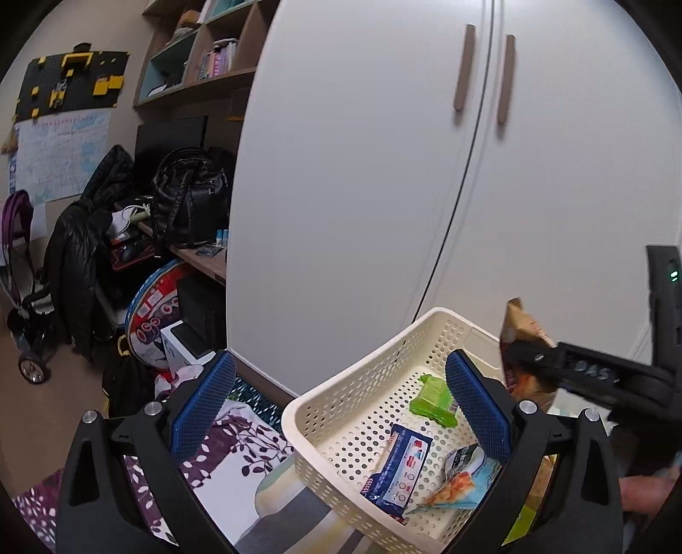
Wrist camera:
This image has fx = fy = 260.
Input: Tell me by how much the backpack at (x=188, y=196) is farther from the camera than the spot at (x=439, y=175). Measure in cm. Answer in JSON.
Output: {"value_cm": 37.3}
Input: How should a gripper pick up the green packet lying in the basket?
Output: Pinch it gently across its sides and lift it straight up so the soft wrapper isn't crushed or torn.
Input: What's the camera depth reading for the cream perforated basket at (x=341, y=409), in cm? Answer in JSON.
Output: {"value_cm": 23.7}
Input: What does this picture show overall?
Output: A gripper with blue pads is held over a cream perforated basket of packaged items, in front of a white wardrobe in a cluttered room.
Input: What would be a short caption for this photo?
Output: Gripper above a basket of packets
Input: Work out how far the green packet at (x=433, y=399) is from the camera's viewpoint. Measure in cm. Answer in JSON.
Output: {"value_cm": 30.1}
